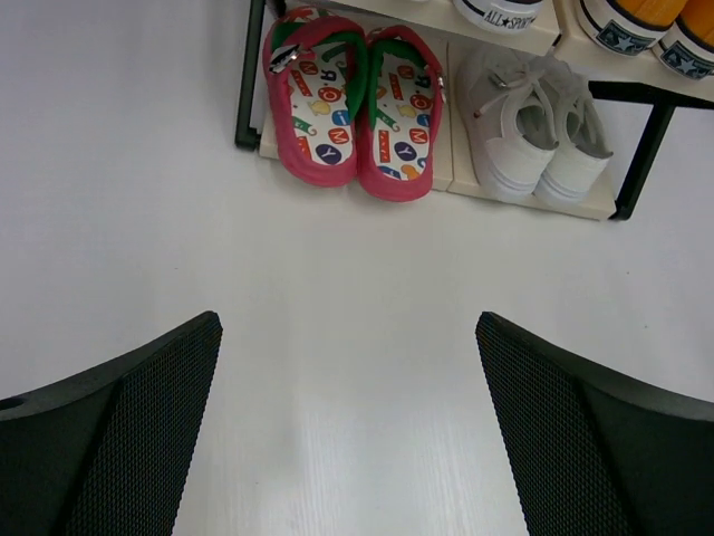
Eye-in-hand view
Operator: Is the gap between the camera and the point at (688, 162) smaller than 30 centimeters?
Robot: Nope
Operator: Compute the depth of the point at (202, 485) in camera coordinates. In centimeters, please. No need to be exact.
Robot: 37
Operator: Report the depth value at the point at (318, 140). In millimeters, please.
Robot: 447
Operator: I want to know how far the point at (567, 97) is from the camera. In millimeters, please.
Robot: 512
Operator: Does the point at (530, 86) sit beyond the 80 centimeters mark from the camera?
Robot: Nope
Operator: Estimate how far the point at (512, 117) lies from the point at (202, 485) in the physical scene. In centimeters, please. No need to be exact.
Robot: 48
